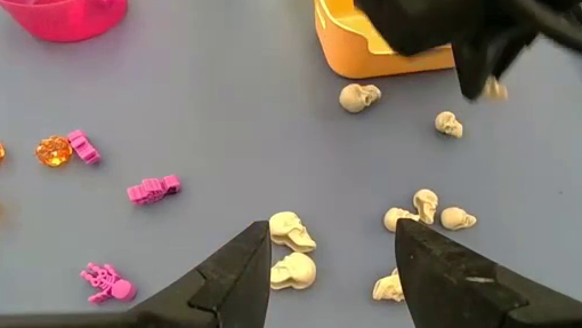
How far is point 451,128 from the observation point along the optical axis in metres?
0.296

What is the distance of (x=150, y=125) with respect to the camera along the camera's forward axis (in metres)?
0.299

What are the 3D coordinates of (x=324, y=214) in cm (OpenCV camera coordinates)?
(2.4, 3.6, 26.1)

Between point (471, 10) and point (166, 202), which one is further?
point (166, 202)

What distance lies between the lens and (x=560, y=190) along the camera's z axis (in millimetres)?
278

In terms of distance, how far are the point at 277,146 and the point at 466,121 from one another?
161 millimetres

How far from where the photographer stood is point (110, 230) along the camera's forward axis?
250mm

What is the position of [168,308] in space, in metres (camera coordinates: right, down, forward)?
(-0.020, 0.023, 0.058)

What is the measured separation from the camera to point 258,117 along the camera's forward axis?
1.006 ft

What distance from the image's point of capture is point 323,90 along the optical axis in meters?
0.325

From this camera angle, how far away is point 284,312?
0.224m

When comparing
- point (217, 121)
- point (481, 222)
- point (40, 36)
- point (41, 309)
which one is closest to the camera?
point (41, 309)

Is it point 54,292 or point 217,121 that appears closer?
point 54,292

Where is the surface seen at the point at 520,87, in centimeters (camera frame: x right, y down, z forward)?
(21.0, -7.0, 33.5)

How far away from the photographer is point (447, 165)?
0.287 meters

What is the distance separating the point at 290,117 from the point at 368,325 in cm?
16.9

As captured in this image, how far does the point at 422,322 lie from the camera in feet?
0.281

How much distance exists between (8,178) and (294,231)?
0.697ft

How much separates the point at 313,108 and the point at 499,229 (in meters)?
0.169

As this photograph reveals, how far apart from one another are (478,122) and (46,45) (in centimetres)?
39.3

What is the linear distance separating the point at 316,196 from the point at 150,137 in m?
0.138

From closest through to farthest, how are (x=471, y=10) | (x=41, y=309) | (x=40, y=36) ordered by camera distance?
(x=471, y=10) < (x=41, y=309) < (x=40, y=36)

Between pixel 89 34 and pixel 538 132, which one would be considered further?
pixel 89 34
